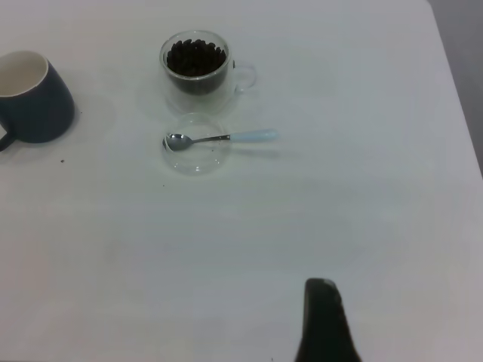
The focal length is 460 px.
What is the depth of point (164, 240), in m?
0.509
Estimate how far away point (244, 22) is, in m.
0.699
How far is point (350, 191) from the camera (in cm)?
53.8
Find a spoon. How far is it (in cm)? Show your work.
Location: (178, 142)
Edge pixels: (162, 143), (277, 137)
Size in pixels = √((277 - 162)² + (143 - 137)²) = 115 px
True size ≈ 14.6 cm
Distance = focal length × true size / size in pixels = 460 × 14.6 / 115 = 58.4 cm
